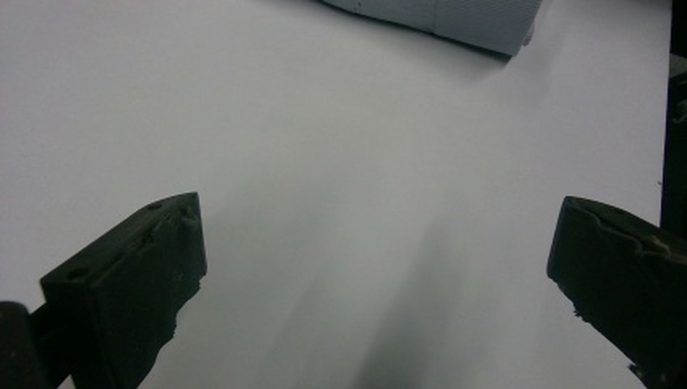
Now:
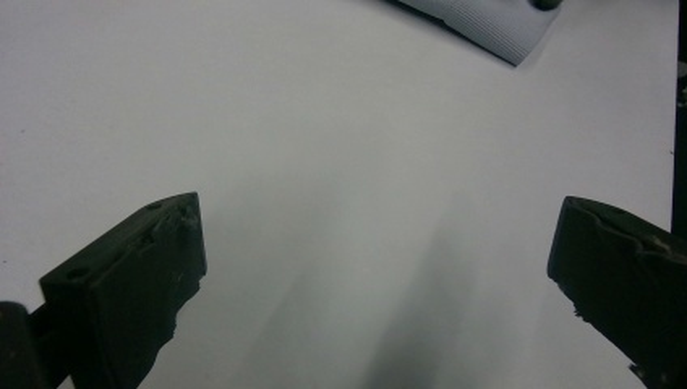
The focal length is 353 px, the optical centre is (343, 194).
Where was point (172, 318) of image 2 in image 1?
on the gripper
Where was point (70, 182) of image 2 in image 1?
[38, 234]
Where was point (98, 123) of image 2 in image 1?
[68, 169]
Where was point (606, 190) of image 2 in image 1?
hidden
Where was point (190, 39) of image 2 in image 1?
[165, 72]
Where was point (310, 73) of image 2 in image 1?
[287, 106]
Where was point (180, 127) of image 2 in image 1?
[153, 170]
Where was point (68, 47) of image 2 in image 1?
[40, 85]
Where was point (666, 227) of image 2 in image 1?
hidden
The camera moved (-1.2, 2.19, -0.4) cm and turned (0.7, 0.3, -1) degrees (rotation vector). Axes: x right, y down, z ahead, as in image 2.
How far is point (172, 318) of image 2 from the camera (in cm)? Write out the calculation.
Same point in image 1: it moves with the camera, so can't triangulate
Estimated depth ~ 7.8 cm
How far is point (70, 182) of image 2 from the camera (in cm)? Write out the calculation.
Same point in image 1: (38, 234)
Lens distortion: small
Without the rotation = (38, 234) rotated by (-0.7, -0.3, 1) degrees = (34, 233)
Parallax in y = 233 - 182 = 51 px
Pixels from centre = 233 - 194 = 39 px
Depth = (focal length * move down - pixels from centre * move ahead) / parallax = (353 * 2.19 - 39 * (-0.4)) / 51 = (773.07 - (-15.6)) / 51 = 788.67 / 51 = 15.5 cm
